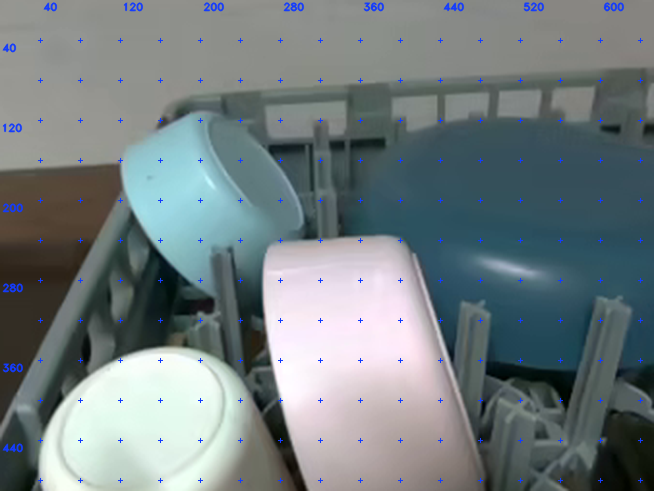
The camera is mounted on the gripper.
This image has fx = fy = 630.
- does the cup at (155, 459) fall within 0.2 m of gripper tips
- Yes
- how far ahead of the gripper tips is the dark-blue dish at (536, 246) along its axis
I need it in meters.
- Looks like 0.178 m.
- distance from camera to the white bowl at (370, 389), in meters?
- Maybe 0.180 m.
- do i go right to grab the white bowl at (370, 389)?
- Yes
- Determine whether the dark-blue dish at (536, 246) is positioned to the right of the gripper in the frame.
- Yes
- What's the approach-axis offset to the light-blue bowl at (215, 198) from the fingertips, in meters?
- 0.229 m.
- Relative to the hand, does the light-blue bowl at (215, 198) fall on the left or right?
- Left.
